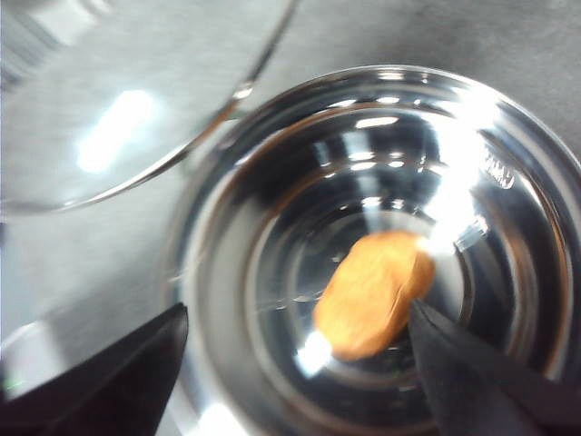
### I need the depth offset of the spot at (234, 272) relative to the spot at (482, 416), please.
Just about 215 millimetres.

### Is it the spot at (488, 26) or the spot at (302, 192) that's farther from the camera?
The spot at (488, 26) is farther.

### What depth does the camera see the spot at (199, 420) at?
It's about 214 millimetres away.

### What depth does the camera see the spot at (211, 35) at?
It's roughly 480 millimetres from the lens.

